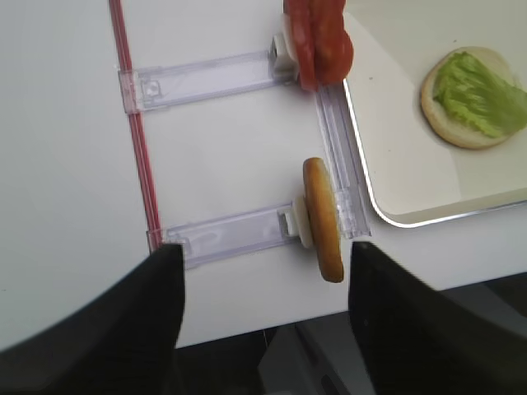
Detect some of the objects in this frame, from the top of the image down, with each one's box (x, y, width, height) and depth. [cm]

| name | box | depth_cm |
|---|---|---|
| red strip | [109, 0, 52, 249] | 35.0 |
| white tray | [346, 0, 181, 227] | 35.8 |
| red tomato slice | [284, 0, 34, 91] | 30.3 |
| red tomato slice | [309, 0, 44, 85] | 31.4 |
| clear plastic rail | [119, 51, 251, 217] | 35.9 |
| green lettuce leaf | [434, 52, 93, 85] | 34.2 |

